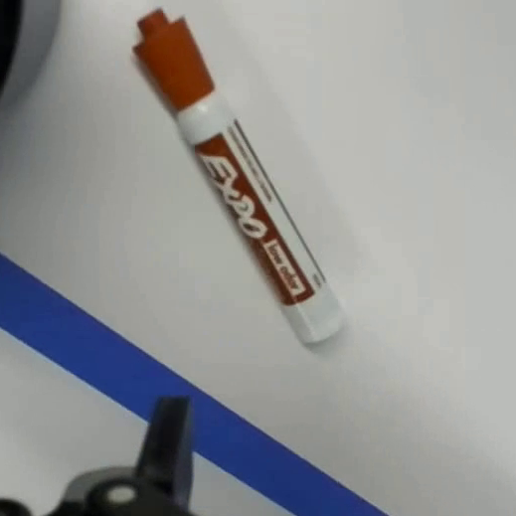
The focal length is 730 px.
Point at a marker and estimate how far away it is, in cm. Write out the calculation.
Position in the image: (169, 54)
Endpoints: (216, 187), (260, 163)
Span in pixels = sqrt((260 - 216)^2 + (187 - 163)^2) = 50 px
True span ≈ 1.6 cm
Distance from the camera = focal length * true span / span in pixels = 730 * 1.6 / 50 = 23.4 cm
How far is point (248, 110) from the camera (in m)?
0.241
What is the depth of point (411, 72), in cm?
24.0
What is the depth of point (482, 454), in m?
0.310
